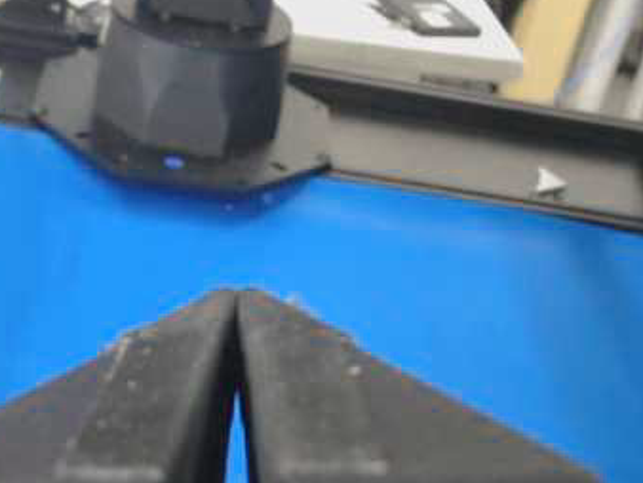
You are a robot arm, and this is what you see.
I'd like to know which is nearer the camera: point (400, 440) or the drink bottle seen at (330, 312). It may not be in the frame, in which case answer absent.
absent
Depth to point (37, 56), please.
0.884 m
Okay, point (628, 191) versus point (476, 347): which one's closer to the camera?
point (476, 347)
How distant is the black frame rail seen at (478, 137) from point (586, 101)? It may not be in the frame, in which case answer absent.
1.501 m
